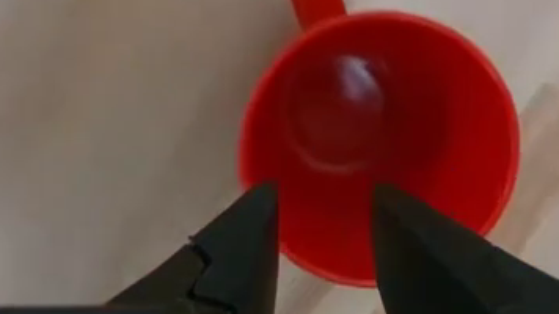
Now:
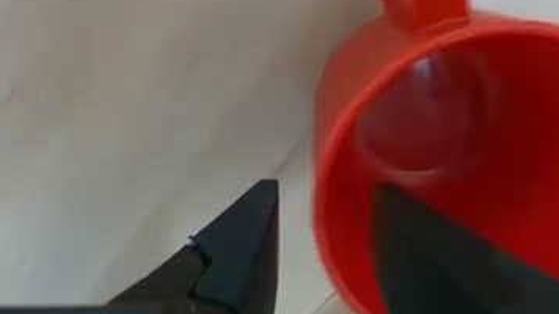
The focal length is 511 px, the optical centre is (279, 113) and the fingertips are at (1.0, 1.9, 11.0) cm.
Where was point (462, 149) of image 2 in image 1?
[379, 141]
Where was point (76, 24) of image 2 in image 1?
[51, 61]
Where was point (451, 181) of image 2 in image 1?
[370, 174]
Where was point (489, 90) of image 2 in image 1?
[389, 85]
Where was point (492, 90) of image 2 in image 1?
[390, 84]
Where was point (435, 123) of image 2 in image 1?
[354, 121]
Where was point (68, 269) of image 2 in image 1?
[50, 278]
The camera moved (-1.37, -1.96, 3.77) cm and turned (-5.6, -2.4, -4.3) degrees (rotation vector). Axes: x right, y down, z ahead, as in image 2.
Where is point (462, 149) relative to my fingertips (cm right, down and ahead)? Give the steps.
In image 1: (379, 141)
Lens distortion: small
With the camera's turn undone = (379, 141) rotated by (5.6, 2.4, 4.3) degrees = (401, 99)
Parallax in x = 401 − 462 = -61 px
Pixels from centre = 401 − 279 = 122 px
Depth = (focal length × move right − pixels from centre × move ahead) / parallax = (511 × (-1.37) − 122 × 3.77) / (-61) = (-700.07 − 459.94) / (-61) = -1160.01 / (-61) = 19.0 cm
Right of the camera = (x − centre x) × depth / focal length = (462 − 279) × 19.0 / 511 = 6.8 cm
Down from the camera = (y − centre y) × depth / focal length = (149 − 113) × 19.0 / 511 = 1.3 cm
From the fingertips = (right, down, depth) − fingertips = (6.8, 1.3, 19.0) − (1.0, 1.9, 11.0) = (5.8, -0.6, 8.0) cm
Is that point where the fingertips would close? no
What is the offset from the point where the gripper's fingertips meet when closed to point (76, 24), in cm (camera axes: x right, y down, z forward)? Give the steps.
In image 1: (51, 61)
Lens distortion: small
With the camera's turn undone = (51, 61) rotated by (5.6, 2.4, 4.3) degrees = (79, -5)
Parallax in y = -5 − 24 = -29 px
Pixels from centre = -5 − 113 = -118 px
Depth = (focal length × move down − pixels from centre × move ahead) / parallax = (511 × (-1.96) − (-118) × 3.77) / (-29) = (-1001.56 − (-444.86)) / (-29) = -556.7 / (-29) = 19.2 cm
Right of the camera = (x − centre x) × depth / focal length = (76 − 279) × 19.2 / 511 = -7.6 cm
Down from the camera = (y − centre y) × depth / focal length = (24 − 113) × 19.2 / 511 = -3.3 cm
From the fingertips = (right, down, depth) − fingertips = (-7.6, -3.3, 19.2) − (1.0, 1.9, 11.0) = (-8.6, -5.2, 8.2) cm
Is that point where the fingertips would close? no
